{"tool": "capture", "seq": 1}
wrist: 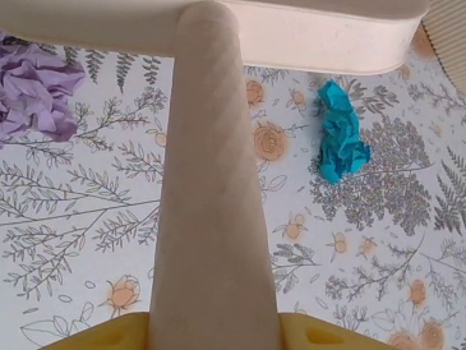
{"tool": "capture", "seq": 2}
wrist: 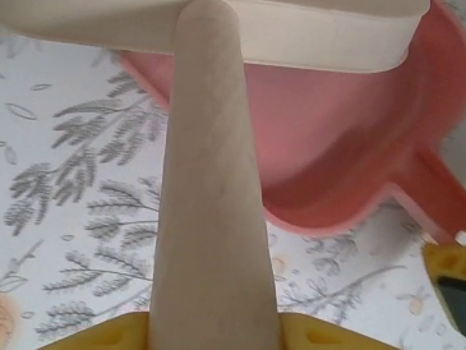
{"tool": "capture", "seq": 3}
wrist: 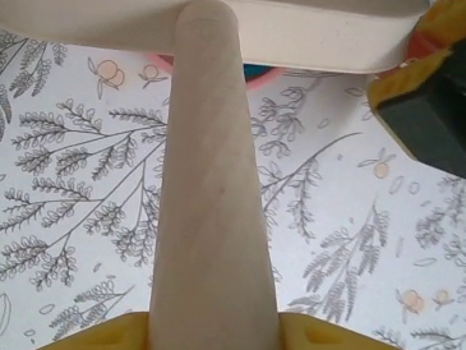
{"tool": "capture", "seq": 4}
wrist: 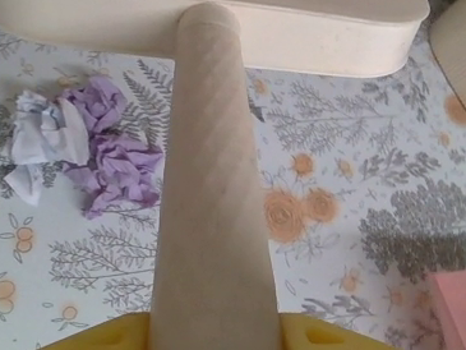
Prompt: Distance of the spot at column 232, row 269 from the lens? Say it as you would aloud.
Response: Nine centimetres

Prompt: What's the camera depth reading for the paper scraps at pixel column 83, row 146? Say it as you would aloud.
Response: Thirty-three centimetres

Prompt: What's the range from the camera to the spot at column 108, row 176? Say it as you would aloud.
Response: Thirty-four centimetres

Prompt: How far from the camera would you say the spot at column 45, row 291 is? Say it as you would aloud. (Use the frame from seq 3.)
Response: Twenty-three centimetres

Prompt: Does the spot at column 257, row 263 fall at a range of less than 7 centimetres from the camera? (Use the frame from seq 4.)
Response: No

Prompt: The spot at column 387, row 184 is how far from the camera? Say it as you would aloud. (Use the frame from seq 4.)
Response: Forty-seven centimetres

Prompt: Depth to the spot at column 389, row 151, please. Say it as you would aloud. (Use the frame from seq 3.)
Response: Twenty-seven centimetres

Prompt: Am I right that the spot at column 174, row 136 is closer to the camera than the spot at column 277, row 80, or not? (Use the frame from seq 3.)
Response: Yes

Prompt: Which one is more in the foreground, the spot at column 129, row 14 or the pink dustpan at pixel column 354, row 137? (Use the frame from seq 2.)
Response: The spot at column 129, row 14

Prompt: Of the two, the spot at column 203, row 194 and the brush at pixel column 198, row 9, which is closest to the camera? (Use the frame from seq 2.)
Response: The spot at column 203, row 194

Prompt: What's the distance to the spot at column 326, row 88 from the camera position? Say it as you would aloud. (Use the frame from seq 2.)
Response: Twenty-six centimetres

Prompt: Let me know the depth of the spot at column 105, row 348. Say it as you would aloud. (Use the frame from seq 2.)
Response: Eight centimetres

